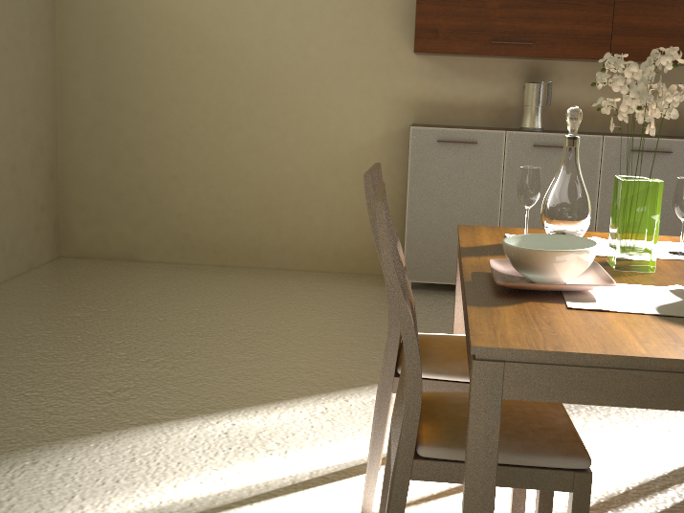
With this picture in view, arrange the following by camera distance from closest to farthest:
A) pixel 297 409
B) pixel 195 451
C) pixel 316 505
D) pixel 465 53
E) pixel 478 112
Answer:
1. pixel 316 505
2. pixel 195 451
3. pixel 297 409
4. pixel 465 53
5. pixel 478 112

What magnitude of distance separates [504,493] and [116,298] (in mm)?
2878

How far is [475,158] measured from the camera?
5.10 meters

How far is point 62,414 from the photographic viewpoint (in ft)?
10.6

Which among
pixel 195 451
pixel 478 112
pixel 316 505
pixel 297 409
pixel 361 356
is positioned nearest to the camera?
pixel 316 505

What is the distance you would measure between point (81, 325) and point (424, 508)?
7.80 ft

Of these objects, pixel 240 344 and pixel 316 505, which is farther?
pixel 240 344

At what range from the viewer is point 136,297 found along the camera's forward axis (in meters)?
4.93

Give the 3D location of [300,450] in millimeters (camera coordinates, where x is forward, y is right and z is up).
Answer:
(2975, -141, -670)

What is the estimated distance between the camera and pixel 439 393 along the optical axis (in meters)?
2.21

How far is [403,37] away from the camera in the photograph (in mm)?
5339

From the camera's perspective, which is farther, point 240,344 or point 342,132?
point 342,132

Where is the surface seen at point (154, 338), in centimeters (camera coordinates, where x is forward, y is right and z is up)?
(418, -91, -39)

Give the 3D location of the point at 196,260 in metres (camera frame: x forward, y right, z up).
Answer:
(5.79, -0.98, -0.03)

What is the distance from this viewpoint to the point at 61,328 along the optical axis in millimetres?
4284

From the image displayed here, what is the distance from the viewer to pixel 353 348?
410 cm

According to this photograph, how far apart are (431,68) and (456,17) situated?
472 mm

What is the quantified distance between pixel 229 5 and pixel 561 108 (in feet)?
7.30

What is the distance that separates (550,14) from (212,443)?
3.25m

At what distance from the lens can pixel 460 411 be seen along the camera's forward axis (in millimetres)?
2071

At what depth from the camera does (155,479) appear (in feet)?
8.98

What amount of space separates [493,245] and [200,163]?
11.3 ft

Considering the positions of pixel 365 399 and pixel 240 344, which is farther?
pixel 240 344
